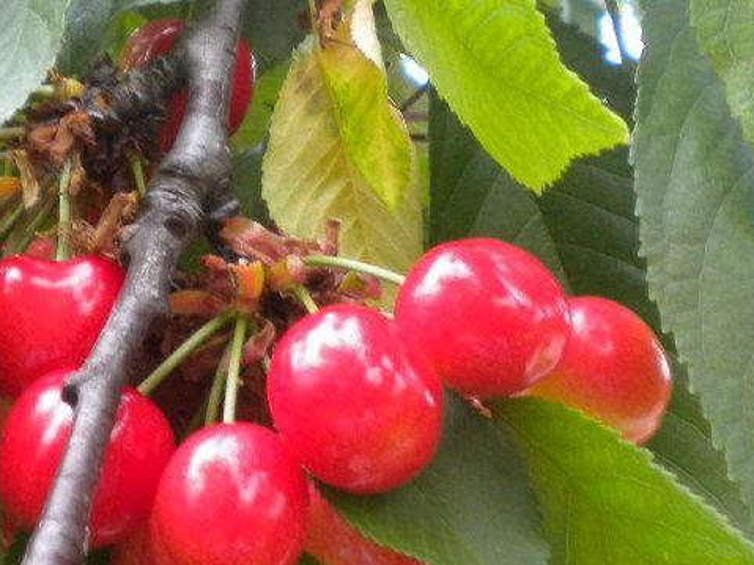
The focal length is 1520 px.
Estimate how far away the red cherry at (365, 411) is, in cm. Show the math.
Edge pixels: (354, 303), (354, 493)
Real size ~ 2.3 cm
Apparent size = 493 - 303 = 190 px
Distance = focal length * real size / apparent size = 1520 * 2.3 / 190 = 18.4 cm
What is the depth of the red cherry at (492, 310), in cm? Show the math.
Edge pixels: (394, 317), (568, 317)
Real size ~ 2.2 cm
Apparent size = 568 - 394 = 174 px
Distance = focal length * real size / apparent size = 1520 * 2.2 / 174 = 19.2 cm
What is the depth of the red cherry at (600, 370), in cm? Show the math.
Edge pixels: (563, 348), (671, 398)
Real size ~ 1.6 cm
Apparent size = sqrt((671 - 563)**2 + (398 - 348)**2) = 119 px
Distance = focal length * real size / apparent size = 1520 * 1.6 / 119 = 20.4 cm
